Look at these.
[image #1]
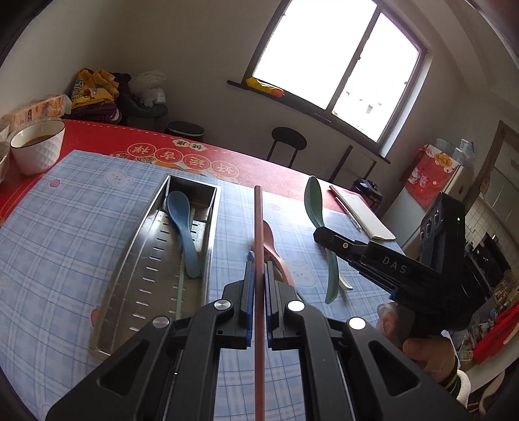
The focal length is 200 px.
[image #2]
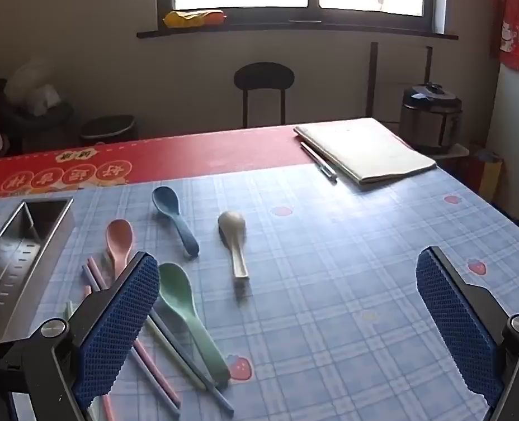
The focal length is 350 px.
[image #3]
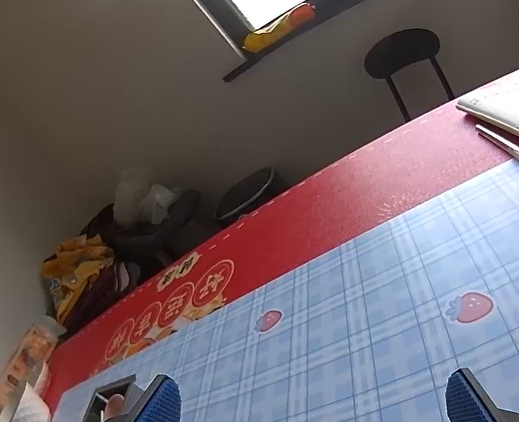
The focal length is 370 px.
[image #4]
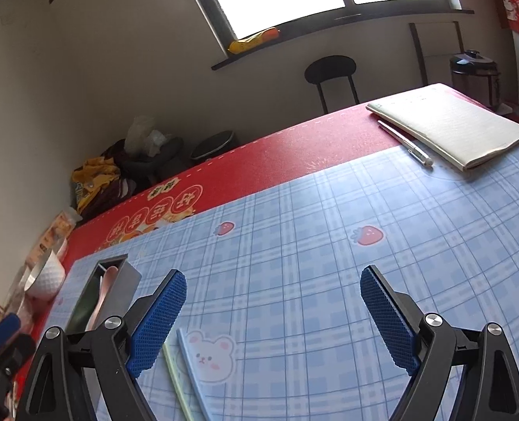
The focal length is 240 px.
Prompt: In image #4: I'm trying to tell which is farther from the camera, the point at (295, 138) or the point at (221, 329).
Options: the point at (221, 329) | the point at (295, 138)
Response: the point at (295, 138)

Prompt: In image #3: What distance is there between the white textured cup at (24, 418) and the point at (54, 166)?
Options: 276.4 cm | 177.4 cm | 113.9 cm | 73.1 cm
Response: 113.9 cm

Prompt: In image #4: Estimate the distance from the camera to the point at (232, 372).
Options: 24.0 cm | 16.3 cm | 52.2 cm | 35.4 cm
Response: 16.3 cm

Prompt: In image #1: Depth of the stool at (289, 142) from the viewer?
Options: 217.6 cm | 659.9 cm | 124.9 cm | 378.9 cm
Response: 124.9 cm

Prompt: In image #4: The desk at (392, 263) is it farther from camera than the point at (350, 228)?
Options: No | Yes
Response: No

